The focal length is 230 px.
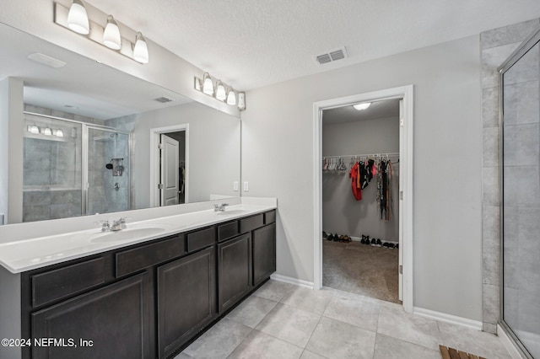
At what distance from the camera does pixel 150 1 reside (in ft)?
5.07

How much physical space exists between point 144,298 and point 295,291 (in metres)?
1.67

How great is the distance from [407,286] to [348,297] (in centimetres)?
58

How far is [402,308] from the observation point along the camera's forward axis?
7.25 ft

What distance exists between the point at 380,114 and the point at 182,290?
165 inches

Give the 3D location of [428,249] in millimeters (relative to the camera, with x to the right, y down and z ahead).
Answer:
(1435, 631, 2105)

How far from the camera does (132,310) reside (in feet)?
4.36

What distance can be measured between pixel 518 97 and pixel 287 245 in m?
2.41

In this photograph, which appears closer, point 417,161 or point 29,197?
point 29,197

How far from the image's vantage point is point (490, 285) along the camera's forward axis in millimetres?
1879

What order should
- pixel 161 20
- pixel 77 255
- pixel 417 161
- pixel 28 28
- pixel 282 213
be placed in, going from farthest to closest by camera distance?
pixel 282 213
pixel 417 161
pixel 161 20
pixel 28 28
pixel 77 255

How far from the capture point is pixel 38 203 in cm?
141

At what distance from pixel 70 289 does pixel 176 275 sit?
0.60 metres

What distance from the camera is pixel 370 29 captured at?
1.86m

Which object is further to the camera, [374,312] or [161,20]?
[374,312]

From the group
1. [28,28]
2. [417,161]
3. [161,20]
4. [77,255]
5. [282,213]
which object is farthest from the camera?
[282,213]

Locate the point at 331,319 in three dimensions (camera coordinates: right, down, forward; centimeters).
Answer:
(54, 125, 206)

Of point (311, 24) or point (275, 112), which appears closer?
point (311, 24)

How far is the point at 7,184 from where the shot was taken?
1306 millimetres

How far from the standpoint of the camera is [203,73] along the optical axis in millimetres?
2520

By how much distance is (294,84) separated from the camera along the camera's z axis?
274cm

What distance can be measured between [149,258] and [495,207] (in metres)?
2.60

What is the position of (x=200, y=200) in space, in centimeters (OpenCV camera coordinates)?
(-78, 23, 259)
